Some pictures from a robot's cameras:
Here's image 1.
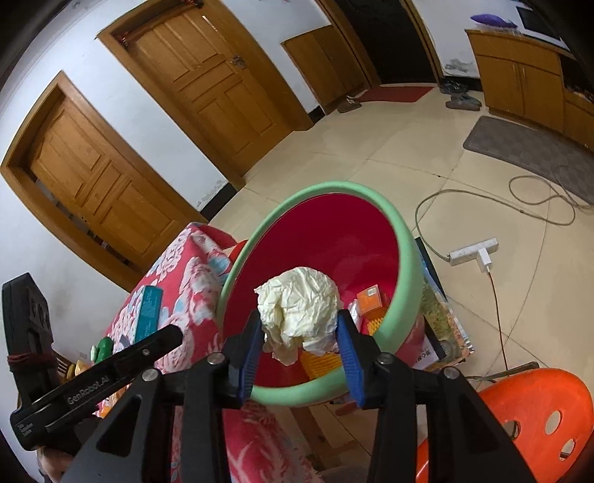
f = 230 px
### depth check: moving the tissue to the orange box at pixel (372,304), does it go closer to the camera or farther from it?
Farther

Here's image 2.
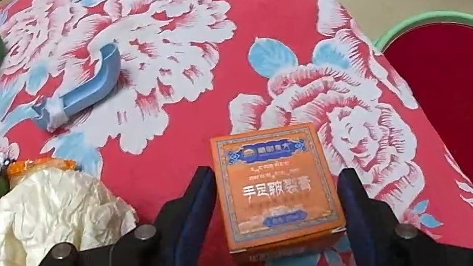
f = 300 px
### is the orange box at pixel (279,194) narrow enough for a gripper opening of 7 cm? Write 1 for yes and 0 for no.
1

